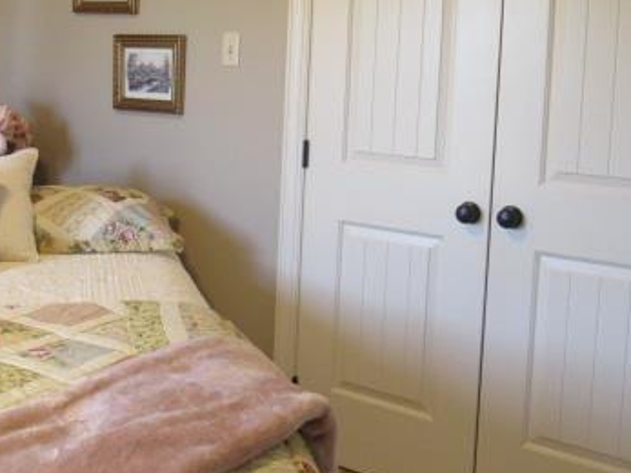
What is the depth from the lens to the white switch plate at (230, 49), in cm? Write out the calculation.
Opposite edges: (230, 31), (230, 66)
Real span parallel to the image plane ≈ 11.9 cm
Span in pixels = 66 - 31 = 35 px
Focal length ≈ 760 px
Distance from the camera = focal length × real span / span in pixels = 760 × 11.9 / 35 = 258.4 cm
